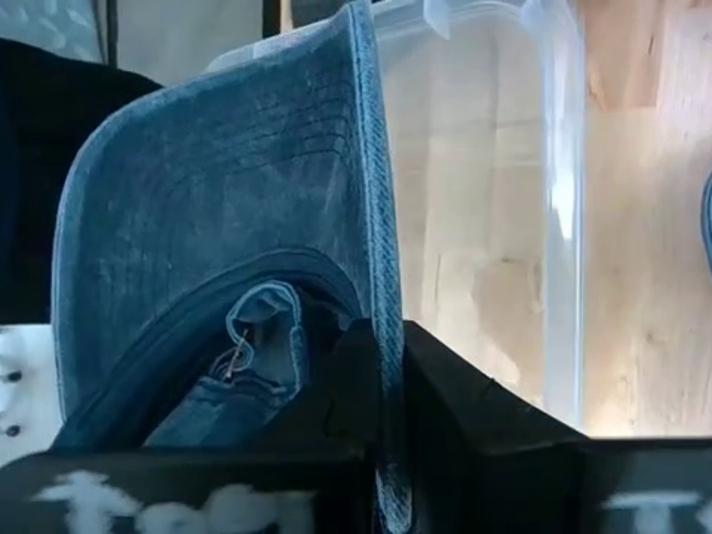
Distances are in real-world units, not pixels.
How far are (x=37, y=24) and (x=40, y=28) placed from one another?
0.051 feet

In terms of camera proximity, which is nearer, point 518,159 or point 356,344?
point 356,344

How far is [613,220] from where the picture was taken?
0.915 feet

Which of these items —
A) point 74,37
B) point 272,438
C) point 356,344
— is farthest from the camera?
point 74,37

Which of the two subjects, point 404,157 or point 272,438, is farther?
point 404,157

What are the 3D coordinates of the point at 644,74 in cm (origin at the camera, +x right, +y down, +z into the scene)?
(15.7, -10.4, 26.3)

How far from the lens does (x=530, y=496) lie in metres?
0.045

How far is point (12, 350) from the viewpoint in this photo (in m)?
2.751

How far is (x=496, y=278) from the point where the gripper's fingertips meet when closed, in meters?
0.227

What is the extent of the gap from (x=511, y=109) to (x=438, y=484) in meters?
0.280

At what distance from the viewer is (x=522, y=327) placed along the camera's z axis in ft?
1.030

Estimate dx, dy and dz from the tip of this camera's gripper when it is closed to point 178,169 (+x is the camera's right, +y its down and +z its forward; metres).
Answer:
(-0.080, -0.057, 0.084)

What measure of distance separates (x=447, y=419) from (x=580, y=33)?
0.288m

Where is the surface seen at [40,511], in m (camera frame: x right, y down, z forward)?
(-0.023, 0.018, 0.034)

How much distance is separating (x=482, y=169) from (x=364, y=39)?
0.216 m

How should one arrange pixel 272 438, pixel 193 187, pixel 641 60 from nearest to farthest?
pixel 272 438 < pixel 193 187 < pixel 641 60

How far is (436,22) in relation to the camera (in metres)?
0.326

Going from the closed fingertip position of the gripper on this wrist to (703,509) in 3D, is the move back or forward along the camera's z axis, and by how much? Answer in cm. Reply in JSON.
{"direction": "back", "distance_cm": 7.3}

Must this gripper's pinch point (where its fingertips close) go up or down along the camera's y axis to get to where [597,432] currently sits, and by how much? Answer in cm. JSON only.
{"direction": "down", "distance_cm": 8.2}

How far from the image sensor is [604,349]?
0.943 ft

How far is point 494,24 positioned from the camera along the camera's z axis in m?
0.305

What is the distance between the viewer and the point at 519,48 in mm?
298

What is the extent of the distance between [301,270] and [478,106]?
20.0 centimetres

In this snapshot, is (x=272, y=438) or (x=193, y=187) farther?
(x=193, y=187)

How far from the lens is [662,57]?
25.8 centimetres

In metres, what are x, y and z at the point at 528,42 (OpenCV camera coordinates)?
(0.105, -0.137, 0.295)

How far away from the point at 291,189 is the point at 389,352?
105 millimetres
